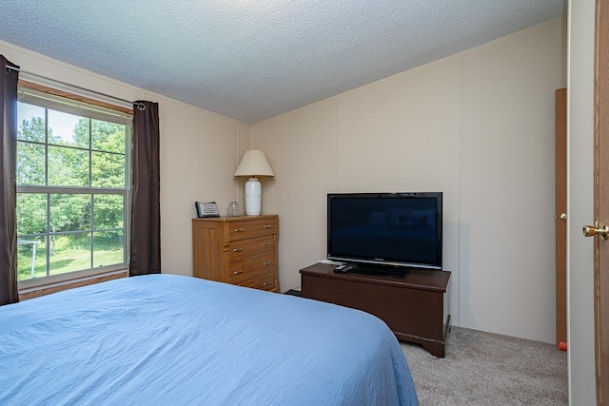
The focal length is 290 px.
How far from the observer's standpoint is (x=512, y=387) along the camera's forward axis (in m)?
1.78

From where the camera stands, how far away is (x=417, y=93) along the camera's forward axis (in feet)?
9.38

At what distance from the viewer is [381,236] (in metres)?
2.68

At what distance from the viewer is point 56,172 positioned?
84.6 inches

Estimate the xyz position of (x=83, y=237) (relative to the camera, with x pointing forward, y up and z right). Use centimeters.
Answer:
(232, -27, -175)

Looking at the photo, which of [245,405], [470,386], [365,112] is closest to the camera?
[245,405]

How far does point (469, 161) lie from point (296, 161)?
1840mm

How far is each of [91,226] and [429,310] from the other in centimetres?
273

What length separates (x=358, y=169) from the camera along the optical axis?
3.17m

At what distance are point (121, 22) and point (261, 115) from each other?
6.31ft

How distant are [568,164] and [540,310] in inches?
62.0

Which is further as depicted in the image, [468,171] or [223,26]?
[468,171]

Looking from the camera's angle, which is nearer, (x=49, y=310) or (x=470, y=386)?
(x=49, y=310)

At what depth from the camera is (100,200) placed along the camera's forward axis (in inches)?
95.2

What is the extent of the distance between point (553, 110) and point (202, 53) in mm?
2770

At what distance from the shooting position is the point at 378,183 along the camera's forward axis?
3.06m

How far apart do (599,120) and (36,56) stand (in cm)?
304

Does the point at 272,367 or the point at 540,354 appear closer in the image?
the point at 272,367

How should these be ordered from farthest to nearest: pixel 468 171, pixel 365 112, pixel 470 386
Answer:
pixel 365 112 > pixel 468 171 > pixel 470 386

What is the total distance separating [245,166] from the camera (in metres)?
3.43

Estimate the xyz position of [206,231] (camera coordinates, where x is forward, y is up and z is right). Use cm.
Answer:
(298, -29, -99)

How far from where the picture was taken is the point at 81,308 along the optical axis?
1.27 meters

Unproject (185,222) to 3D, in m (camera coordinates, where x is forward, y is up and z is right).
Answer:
(3.03, -0.21, -1.23)
